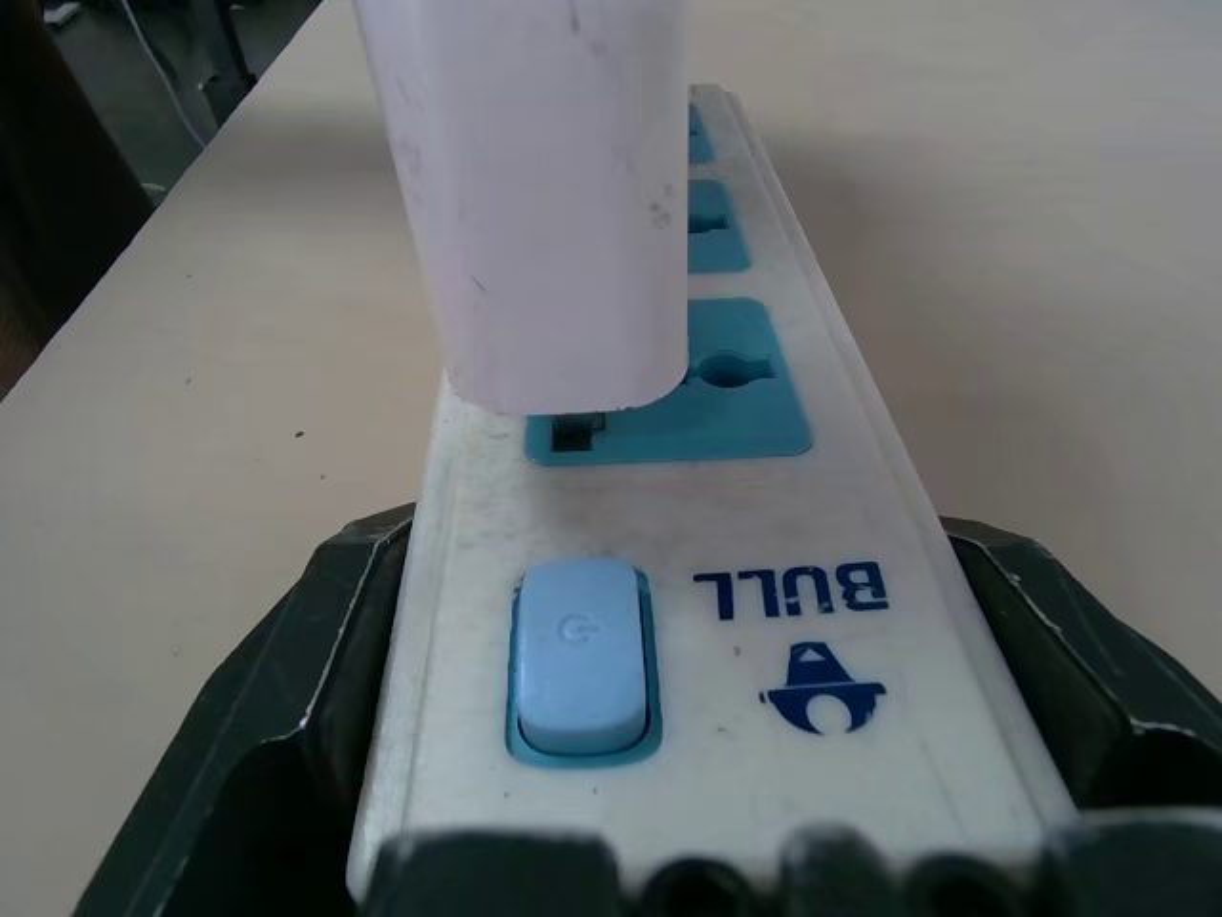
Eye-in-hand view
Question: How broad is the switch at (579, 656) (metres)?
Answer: 0.011 metres

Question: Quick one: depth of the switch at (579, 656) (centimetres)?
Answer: 6.5 centimetres

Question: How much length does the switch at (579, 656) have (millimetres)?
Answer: 17 millimetres

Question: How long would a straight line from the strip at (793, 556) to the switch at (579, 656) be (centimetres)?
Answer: 2.3 centimetres

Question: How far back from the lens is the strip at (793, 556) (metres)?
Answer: 0.072 metres

